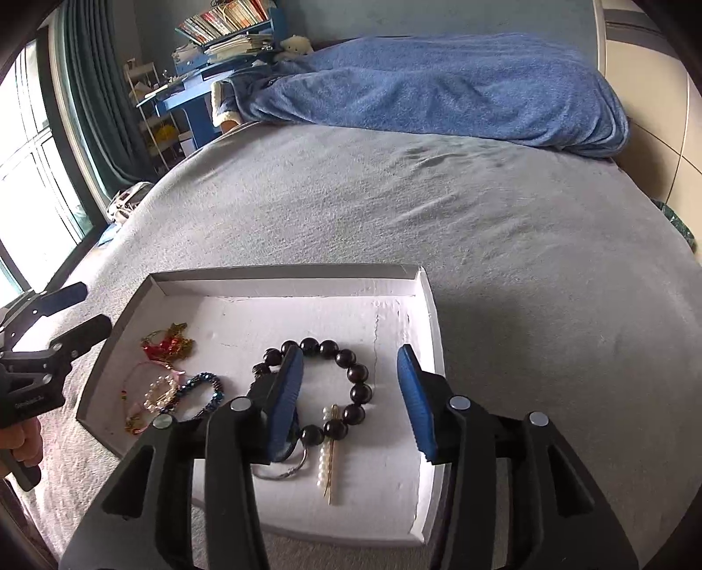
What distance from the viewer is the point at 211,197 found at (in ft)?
1.440

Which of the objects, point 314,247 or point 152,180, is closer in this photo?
point 314,247

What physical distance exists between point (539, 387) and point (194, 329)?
11.90 inches

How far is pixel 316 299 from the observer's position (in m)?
0.234

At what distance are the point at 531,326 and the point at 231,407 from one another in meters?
0.226

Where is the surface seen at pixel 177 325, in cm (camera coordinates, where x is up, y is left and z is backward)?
(-3.8, 17.2, -23.3)

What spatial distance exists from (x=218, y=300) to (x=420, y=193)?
0.961 ft

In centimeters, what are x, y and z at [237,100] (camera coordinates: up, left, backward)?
(62.6, 37.0, -68.8)

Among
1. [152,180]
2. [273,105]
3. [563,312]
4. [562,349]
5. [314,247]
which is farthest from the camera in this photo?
[152,180]

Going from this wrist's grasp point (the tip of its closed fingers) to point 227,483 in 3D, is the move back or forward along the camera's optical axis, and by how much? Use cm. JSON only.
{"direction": "back", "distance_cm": 8.4}

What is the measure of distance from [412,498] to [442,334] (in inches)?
4.90

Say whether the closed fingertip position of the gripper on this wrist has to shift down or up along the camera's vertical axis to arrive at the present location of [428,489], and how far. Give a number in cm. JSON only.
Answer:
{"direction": "down", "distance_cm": 6.7}

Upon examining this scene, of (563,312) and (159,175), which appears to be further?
(159,175)

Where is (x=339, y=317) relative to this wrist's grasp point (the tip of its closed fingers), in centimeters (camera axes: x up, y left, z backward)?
(1.3, 0.8, -8.9)

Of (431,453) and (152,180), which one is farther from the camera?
(152,180)

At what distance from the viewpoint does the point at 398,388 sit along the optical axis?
6.76 inches

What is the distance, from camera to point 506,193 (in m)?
0.344

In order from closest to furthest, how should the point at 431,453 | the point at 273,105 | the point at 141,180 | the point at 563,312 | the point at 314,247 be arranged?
the point at 431,453
the point at 563,312
the point at 314,247
the point at 273,105
the point at 141,180

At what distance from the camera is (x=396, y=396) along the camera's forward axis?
6.64 inches

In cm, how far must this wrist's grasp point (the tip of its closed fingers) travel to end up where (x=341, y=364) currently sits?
5.5

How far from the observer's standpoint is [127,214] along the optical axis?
1063 mm

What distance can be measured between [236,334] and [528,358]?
24.4 centimetres

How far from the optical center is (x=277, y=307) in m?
0.235

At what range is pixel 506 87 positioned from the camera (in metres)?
0.506

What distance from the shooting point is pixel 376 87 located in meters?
0.626

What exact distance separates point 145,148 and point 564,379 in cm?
230.2

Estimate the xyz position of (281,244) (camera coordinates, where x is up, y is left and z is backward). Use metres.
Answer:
(0.050, 0.077, -0.308)
